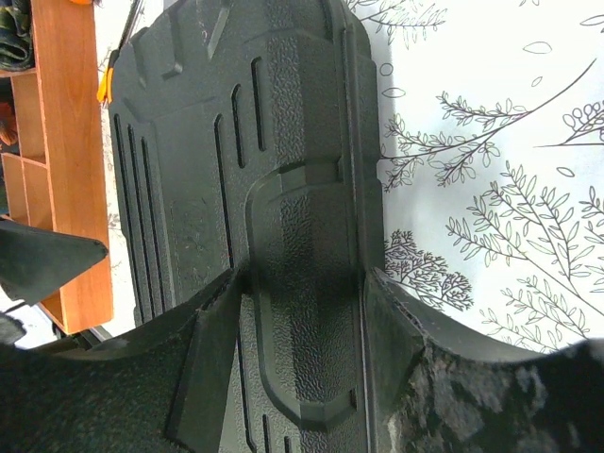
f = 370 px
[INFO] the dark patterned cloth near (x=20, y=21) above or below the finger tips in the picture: above
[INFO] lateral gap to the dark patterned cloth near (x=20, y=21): 0.235 m left
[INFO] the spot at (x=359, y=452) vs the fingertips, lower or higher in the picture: lower
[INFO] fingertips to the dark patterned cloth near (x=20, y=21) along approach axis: 0.243 m
